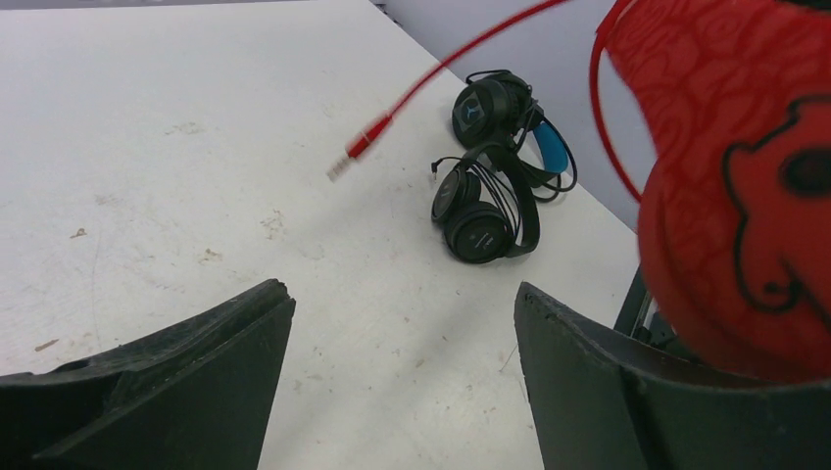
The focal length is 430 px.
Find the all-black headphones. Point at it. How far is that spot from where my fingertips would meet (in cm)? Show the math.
Where the fingertips would meet: at (398, 288), depth ≈ 14.9 cm
All-black headphones: at (480, 224), depth ≈ 46.3 cm
Forward = object depth - fingertip depth = 46.3 - 14.9 = 31.4 cm
Right of the fingertips ≈ 7.9 cm
Down from the fingertips ≈ -3.4 cm
Total distance = sqrt(forward^2 + right^2 + down^2) = sqrt(31.4^2 + 7.9^2 + (-3.4)^2) = 32.6 cm
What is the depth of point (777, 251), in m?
0.076
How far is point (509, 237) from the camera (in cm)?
48.2
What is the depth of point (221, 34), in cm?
55.8
